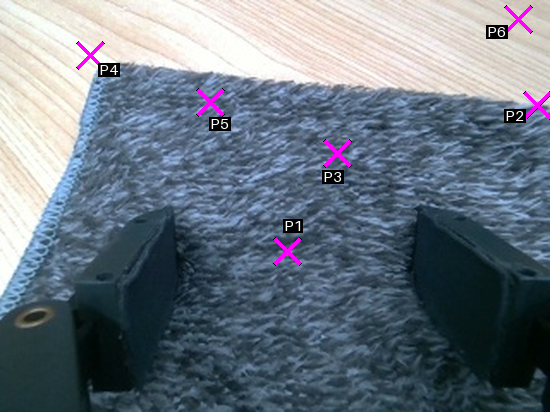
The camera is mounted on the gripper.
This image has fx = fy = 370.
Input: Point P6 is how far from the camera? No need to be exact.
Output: 0.17 meters
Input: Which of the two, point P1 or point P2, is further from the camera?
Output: point P2
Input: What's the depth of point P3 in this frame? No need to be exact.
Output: 0.11 meters
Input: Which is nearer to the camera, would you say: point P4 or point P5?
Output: point P5
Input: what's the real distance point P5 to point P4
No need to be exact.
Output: 0.06 meters
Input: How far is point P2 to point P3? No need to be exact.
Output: 0.07 meters
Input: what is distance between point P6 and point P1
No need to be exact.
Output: 0.16 meters
